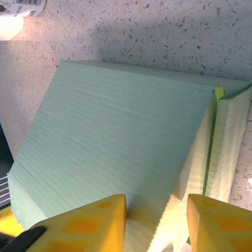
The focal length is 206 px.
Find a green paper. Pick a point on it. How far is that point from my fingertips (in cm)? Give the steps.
Where the fingertips would meet: at (156, 204), depth ≈ 9.3 cm
Green paper: at (111, 131), depth ≈ 11.6 cm
Forward = object depth - fingertip depth = 11.6 - 9.3 = 2.3 cm
Right of the fingertips ≈ -2.5 cm
Down from the fingertips ≈ -3.3 cm
Total distance = √(forward² + right² + down²) = √(2.3² + (-2.5)² + (-3.3)²) = 4.7 cm
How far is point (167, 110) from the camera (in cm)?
9.9
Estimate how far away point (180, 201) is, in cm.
9.4
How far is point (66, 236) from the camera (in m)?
0.059
